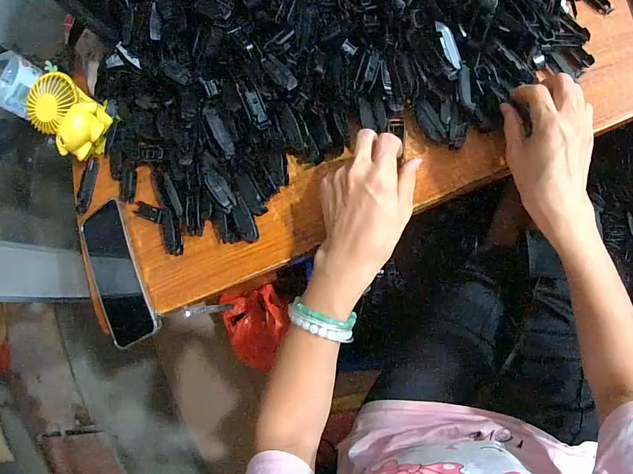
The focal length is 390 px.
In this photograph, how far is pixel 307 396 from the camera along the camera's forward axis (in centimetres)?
32.8

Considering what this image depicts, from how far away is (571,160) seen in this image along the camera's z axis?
23.5 cm

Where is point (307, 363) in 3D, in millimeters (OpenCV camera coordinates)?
(-11, 109, 323)

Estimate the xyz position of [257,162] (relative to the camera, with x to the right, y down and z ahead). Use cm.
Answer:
(-5.9, -7.0, 36.9)

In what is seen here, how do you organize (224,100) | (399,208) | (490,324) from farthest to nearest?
(490,324)
(224,100)
(399,208)

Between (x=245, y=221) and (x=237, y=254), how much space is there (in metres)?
0.036

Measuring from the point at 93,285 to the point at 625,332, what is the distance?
1.938 feet

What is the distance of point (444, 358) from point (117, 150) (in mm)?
501

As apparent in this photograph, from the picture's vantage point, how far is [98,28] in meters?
0.406

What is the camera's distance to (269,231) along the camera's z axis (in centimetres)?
38.6

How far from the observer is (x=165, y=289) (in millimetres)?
422

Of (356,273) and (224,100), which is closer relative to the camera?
(356,273)

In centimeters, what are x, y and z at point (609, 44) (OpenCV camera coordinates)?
(31.2, -21.2, 29.3)

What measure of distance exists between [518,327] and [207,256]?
373 mm

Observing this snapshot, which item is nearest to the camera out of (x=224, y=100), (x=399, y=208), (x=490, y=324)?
(x=399, y=208)

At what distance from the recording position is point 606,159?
1.996ft

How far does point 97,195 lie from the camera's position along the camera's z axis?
0.460 metres

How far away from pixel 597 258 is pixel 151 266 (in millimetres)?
456

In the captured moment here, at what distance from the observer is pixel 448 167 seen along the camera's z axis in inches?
13.32

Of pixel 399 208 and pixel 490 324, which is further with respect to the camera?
pixel 490 324

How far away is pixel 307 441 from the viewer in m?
0.336

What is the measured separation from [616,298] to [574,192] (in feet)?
0.336

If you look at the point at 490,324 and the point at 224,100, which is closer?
the point at 224,100
